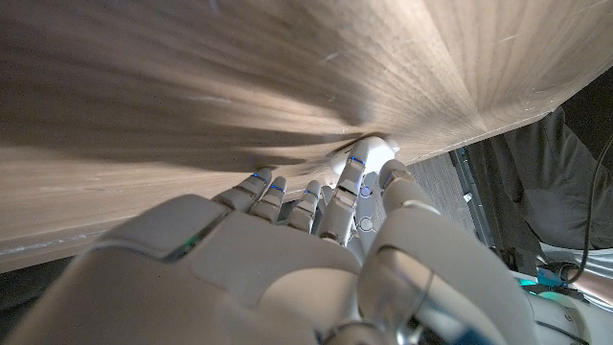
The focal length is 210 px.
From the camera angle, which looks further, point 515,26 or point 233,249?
point 515,26

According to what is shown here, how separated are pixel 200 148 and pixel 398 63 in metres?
0.101

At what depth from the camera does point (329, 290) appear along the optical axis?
0.202 feet

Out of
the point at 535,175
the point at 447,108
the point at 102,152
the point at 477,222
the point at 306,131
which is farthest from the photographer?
the point at 477,222

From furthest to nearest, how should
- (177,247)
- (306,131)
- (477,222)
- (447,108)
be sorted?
(477,222) → (447,108) → (306,131) → (177,247)

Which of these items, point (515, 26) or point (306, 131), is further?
point (306, 131)

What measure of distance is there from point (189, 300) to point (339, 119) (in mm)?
112

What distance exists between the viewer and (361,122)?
0.149 metres

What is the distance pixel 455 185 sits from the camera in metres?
1.884

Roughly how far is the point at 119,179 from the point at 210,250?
100mm

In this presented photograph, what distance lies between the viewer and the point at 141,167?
0.367ft

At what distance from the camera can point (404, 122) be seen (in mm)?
186

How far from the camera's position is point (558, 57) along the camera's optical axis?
0.141 m

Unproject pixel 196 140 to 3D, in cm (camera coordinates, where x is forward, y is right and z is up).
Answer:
(10.2, -5.4, 1.7)

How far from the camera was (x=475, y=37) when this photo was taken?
8.7 centimetres

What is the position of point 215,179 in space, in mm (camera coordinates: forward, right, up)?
(182, -81, 0)

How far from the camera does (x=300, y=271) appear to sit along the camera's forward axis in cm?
6.3

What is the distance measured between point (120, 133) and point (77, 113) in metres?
0.016

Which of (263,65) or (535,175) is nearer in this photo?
(263,65)

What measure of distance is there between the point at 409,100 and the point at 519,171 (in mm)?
1287

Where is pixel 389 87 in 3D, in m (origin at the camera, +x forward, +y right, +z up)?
(0.108, 0.040, 0.043)

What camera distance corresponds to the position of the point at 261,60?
64 millimetres

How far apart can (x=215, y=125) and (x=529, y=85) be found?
0.870 ft
